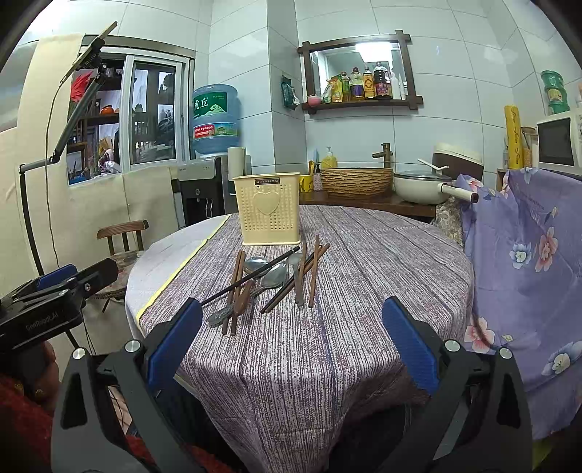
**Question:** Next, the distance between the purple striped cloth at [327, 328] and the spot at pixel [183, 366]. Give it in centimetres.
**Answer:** 16.6 centimetres.

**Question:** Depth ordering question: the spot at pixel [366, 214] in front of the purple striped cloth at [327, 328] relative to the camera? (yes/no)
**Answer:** No.

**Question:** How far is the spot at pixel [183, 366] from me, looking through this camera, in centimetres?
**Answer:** 18.9 centimetres.

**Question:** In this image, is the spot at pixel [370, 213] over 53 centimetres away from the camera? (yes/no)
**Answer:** Yes.

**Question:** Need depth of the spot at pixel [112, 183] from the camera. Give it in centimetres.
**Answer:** 79.0 centimetres.

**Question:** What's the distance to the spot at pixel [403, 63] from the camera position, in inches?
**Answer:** 36.2 inches.

